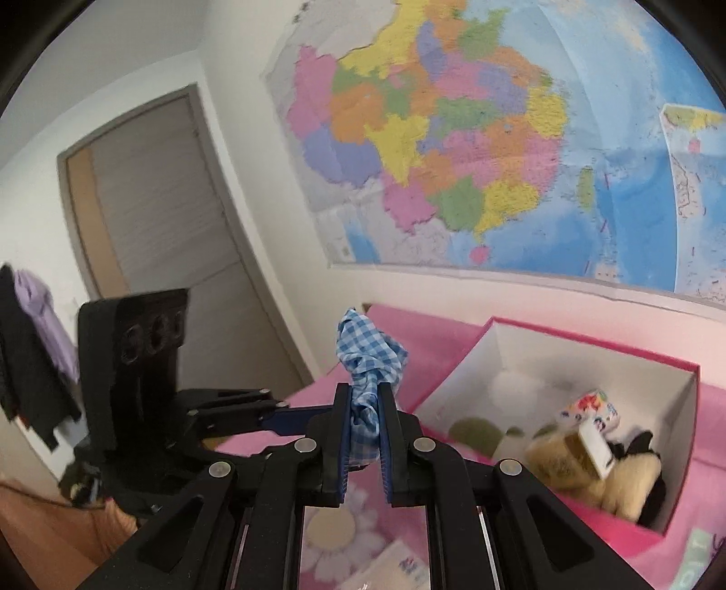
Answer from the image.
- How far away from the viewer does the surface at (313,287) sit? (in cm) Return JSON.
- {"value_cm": 100.6}
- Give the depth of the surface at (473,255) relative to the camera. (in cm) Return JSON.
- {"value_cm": 37.2}
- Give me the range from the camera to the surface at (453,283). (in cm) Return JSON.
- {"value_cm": 43.4}
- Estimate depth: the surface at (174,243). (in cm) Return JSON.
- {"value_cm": 110.1}
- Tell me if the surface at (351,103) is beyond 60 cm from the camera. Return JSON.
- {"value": false}
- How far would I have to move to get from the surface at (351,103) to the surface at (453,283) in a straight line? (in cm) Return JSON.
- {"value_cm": 36.3}
